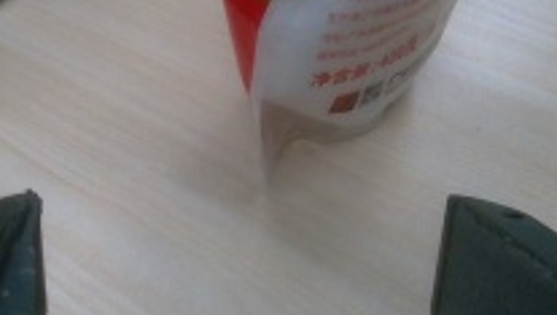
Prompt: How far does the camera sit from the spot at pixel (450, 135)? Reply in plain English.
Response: Approximately 20.9 cm.

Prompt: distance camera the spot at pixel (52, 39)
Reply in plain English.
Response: The spot at pixel (52, 39) sits about 23.0 cm away.

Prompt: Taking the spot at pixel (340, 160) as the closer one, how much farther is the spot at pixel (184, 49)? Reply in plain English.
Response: I'd say 3.1 cm.

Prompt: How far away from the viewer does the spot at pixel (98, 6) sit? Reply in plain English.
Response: I'd say 24.5 cm.

